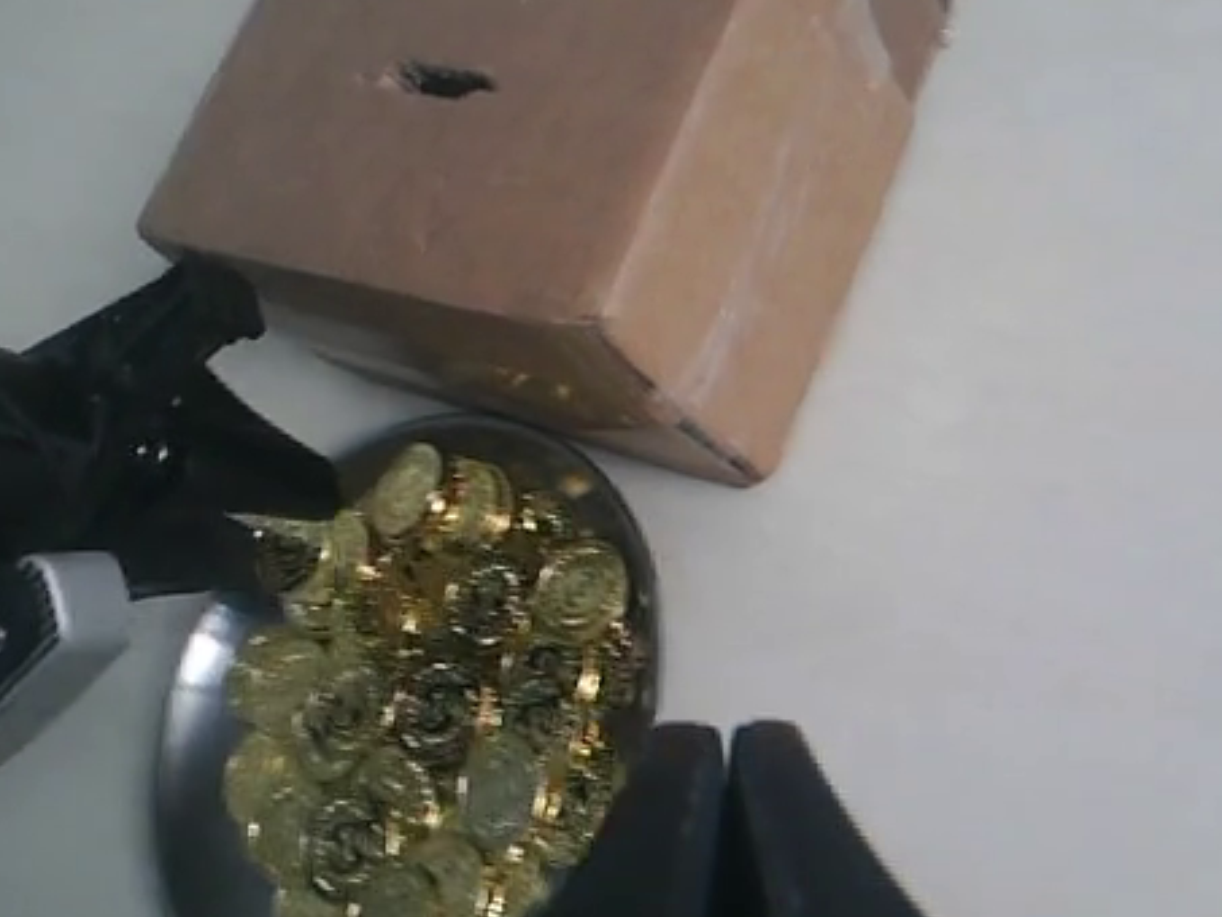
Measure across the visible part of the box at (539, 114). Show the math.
Actual size ~ 21.8 cm
Opposite edges: (256, 2), (865, 245)
Apparent size = sqrt((865 - 256)**2 + (245 - 2)**2) = 656 px
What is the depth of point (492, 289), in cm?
34.8
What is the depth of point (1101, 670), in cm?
34.9
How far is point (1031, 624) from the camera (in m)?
0.36
